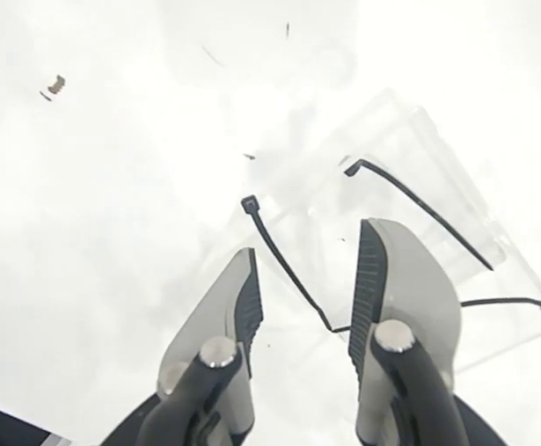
**Question:** I'm trying to tell which is farther from the camera, pixel (277, 434) or pixel (43, 208).
**Answer:** pixel (277, 434)

**Question:** What's the range from the camera to pixel (441, 172), in inches? Roughly is fine.
**Answer:** 6 inches

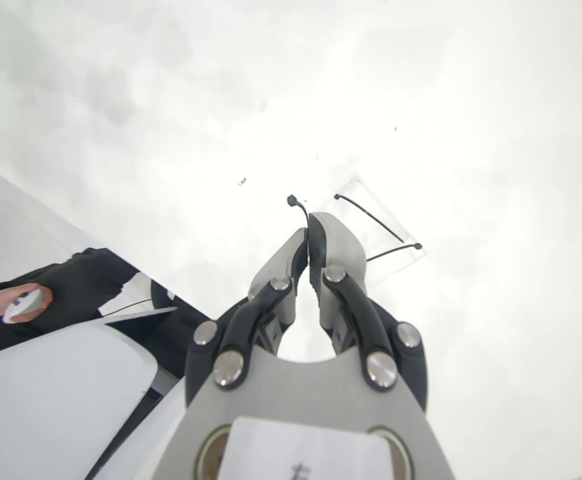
**Question:** I'm trying to tell which is farther from the camera, pixel (298, 262) or pixel (255, 44).
**Answer:** pixel (255, 44)

**Question:** What's the range from the camera to pixel (214, 88), in inches? Roughly is fine.
**Answer:** 8 inches

